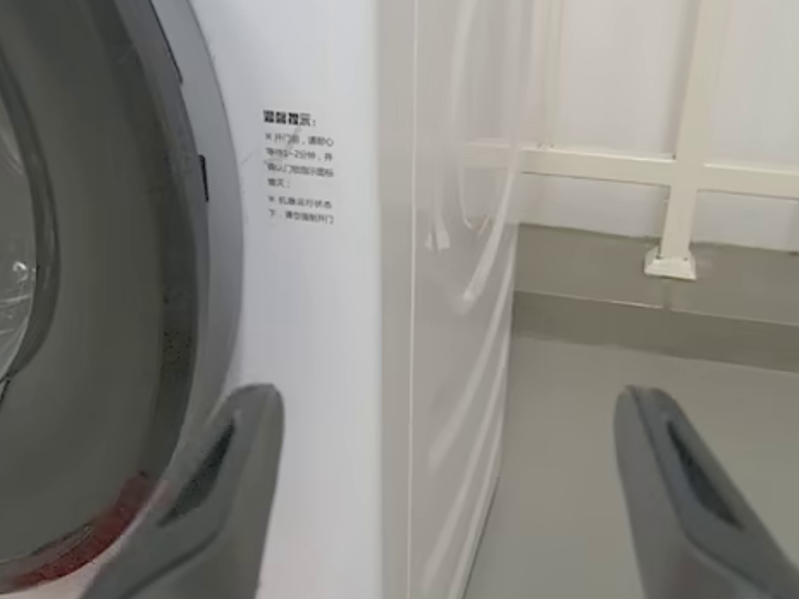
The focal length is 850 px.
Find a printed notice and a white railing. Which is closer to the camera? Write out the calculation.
Printed notice: pixel (297, 142), depth ≈ 33.9 cm
White railing: pixel (687, 172), depth ≈ 112.2 cm
Depths: 33.9 < 112.2
Closer to the camera: printed notice
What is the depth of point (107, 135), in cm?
30.4
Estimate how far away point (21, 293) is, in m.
0.45
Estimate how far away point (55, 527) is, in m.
0.41
